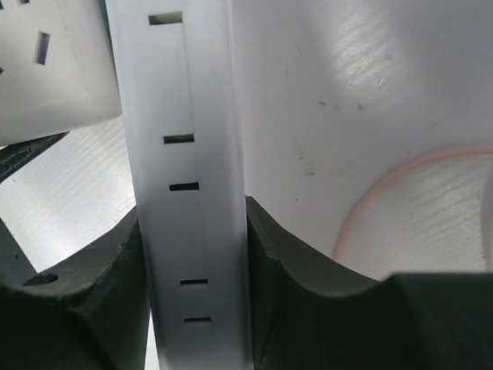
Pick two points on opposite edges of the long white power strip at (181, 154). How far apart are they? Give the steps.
Actual size ~ 2.5 cm
Opposite edges: (129, 158), (240, 151)
Size in pixels = sqrt((240 - 129)**2 + (158 - 151)**2) = 111 px
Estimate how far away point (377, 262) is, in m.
0.187
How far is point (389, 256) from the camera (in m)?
0.184
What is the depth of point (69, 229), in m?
0.278
